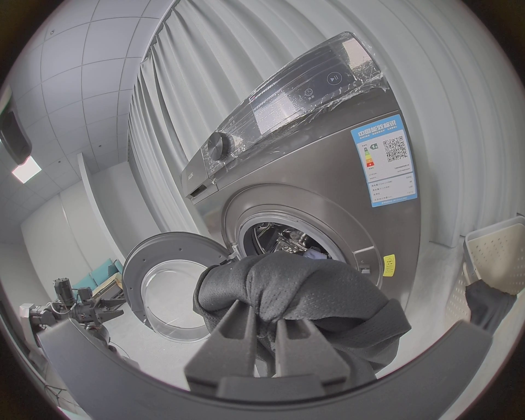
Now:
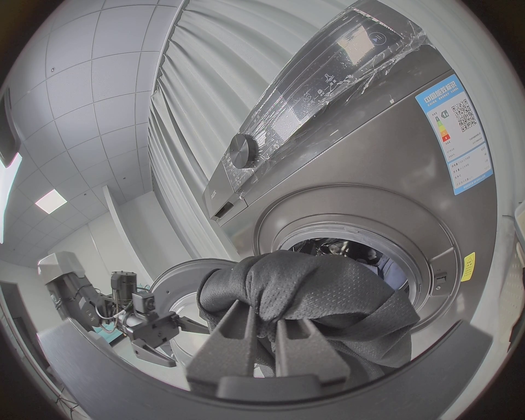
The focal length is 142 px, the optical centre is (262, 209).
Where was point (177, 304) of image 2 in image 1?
[151, 271]
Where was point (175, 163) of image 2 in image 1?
[155, 137]
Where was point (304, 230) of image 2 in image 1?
[259, 215]
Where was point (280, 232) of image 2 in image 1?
[242, 215]
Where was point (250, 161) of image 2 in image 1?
[223, 155]
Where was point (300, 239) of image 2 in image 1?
[257, 221]
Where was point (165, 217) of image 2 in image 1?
[138, 190]
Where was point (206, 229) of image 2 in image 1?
[179, 204]
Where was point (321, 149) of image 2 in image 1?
[275, 157]
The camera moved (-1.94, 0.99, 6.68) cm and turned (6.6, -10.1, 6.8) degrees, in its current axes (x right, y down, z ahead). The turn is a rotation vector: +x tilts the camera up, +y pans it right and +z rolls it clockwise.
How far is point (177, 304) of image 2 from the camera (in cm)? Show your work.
Same point in image 1: (151, 271)
Lens distortion: too large to triangulate
Depth by eye ≈ 31.3 cm
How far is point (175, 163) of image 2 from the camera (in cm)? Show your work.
Same point in image 1: (155, 137)
Lens distortion: too large to triangulate
Depth by eye ≈ 133.8 cm
